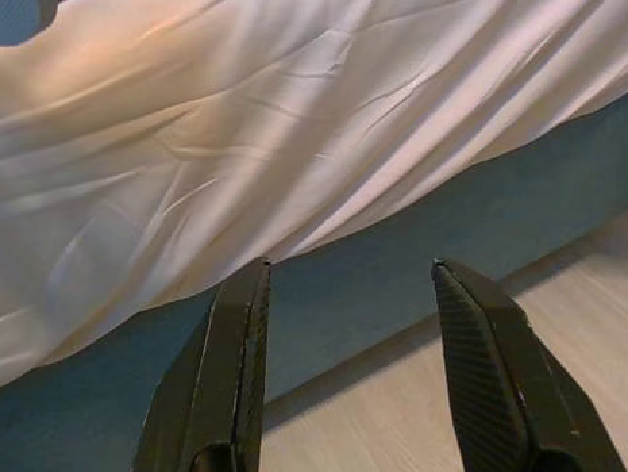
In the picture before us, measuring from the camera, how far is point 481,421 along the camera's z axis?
0.278 ft

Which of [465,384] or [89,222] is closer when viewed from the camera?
[465,384]

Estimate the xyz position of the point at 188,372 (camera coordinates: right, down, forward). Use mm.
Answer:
(-18, 19, 78)

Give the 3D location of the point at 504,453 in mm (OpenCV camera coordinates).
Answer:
(26, 29, 76)

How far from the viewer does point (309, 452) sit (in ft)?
1.966

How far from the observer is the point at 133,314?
1.053 ft

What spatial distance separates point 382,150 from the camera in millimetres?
338

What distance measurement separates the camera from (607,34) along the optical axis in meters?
0.377

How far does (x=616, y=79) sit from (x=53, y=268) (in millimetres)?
418

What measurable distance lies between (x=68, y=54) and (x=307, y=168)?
0.466 ft

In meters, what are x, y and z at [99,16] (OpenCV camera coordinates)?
(-0.091, -0.093, 0.225)

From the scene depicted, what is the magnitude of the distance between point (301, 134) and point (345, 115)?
2.8 cm

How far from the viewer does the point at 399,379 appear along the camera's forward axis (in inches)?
25.57

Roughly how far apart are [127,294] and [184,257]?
1.47 inches

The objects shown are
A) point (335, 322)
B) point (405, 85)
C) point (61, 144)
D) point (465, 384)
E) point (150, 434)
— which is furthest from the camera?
point (335, 322)

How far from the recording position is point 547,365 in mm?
79

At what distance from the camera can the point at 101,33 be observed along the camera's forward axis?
226 mm

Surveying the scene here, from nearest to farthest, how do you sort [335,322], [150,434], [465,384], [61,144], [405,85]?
1. [150,434]
2. [465,384]
3. [61,144]
4. [405,85]
5. [335,322]

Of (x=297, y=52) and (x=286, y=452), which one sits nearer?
(x=297, y=52)

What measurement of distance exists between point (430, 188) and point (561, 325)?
39.6 centimetres

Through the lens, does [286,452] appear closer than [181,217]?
No

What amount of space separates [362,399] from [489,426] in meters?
0.577

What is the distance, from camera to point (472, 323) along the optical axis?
0.090 m
